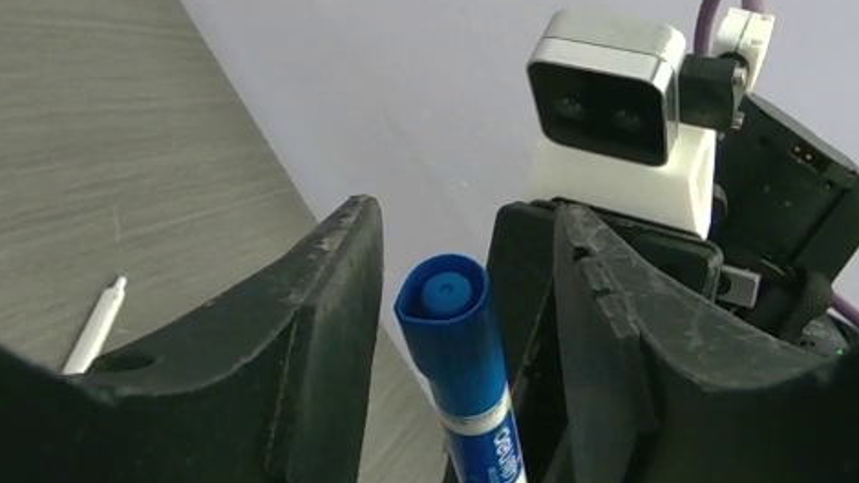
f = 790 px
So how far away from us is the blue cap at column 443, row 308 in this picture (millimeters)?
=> Approximately 133 mm.
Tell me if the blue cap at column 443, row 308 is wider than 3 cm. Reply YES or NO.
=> NO.
